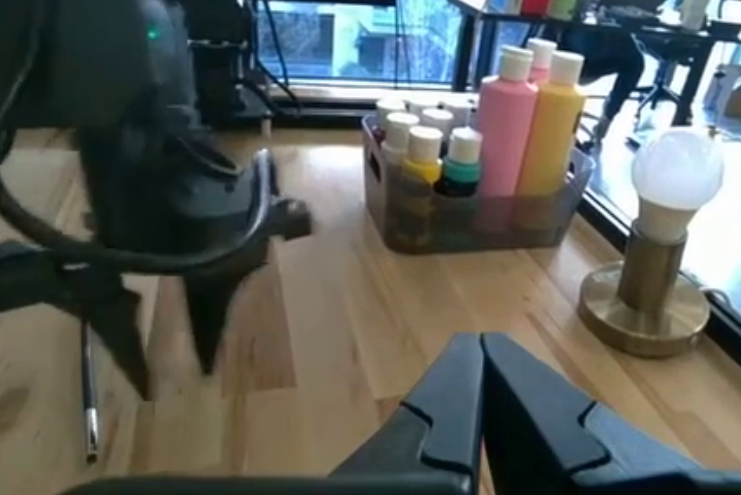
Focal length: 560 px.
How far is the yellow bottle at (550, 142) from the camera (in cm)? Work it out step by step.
Actual size: about 12.6 cm
Edge pixels: (540, 194), (570, 52)
Apparent size = sqrt((570 - 540)^2 + (194 - 52)^2) = 145 px
Distance from the camera = focal length * actual size / apparent size = 560 * 12.6 / 145 = 48.7 cm
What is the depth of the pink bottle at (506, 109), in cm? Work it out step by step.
Actual size: about 12.6 cm
Edge pixels: (498, 196), (512, 47)
Apparent size = sqrt((512 - 498)^2 + (196 - 47)^2) = 150 px
Distance from the camera = focal length * actual size / apparent size = 560 * 12.6 / 150 = 47.0 cm
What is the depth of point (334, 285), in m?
0.439
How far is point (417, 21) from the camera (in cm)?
334.7
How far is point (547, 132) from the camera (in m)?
0.493
